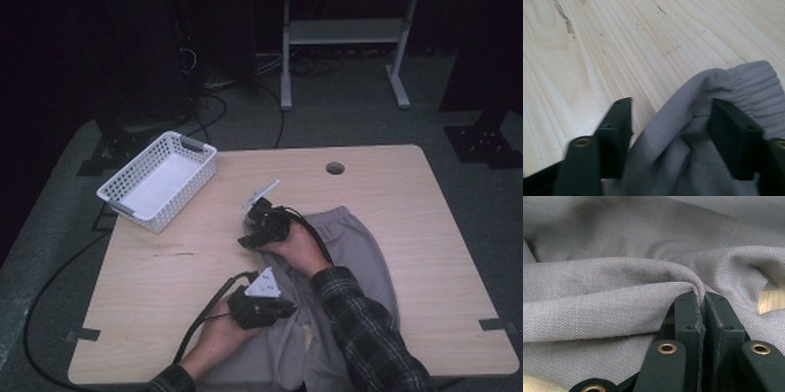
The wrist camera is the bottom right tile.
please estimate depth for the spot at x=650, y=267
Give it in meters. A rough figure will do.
0.13 meters
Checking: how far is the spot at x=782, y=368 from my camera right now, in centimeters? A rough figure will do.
6 centimeters
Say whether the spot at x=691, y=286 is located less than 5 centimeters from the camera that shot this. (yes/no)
No
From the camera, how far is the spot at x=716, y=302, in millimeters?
95 millimeters
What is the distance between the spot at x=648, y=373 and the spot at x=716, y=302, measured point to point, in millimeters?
47 millimeters
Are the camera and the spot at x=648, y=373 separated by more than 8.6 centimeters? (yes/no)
No
